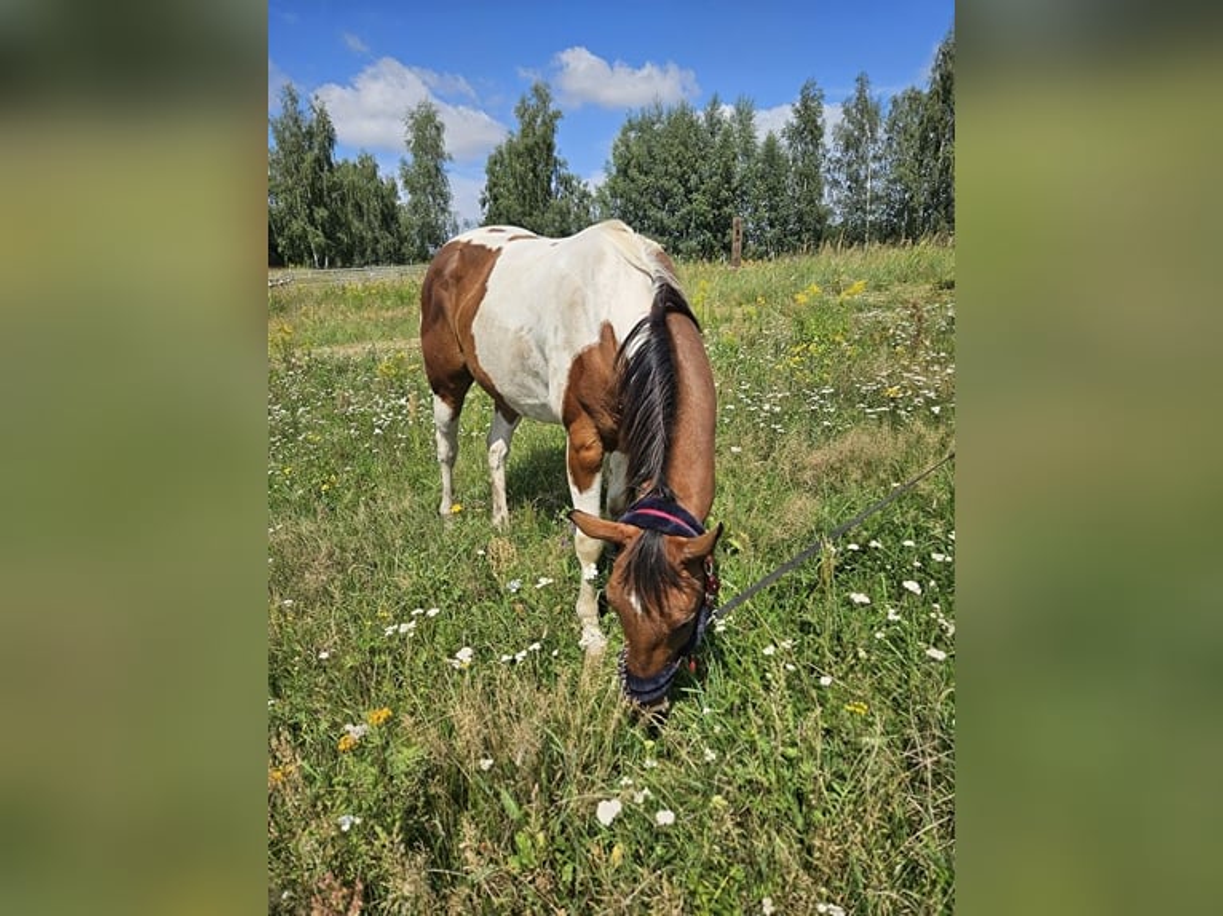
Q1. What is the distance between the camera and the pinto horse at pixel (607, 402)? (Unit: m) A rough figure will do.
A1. 2.8

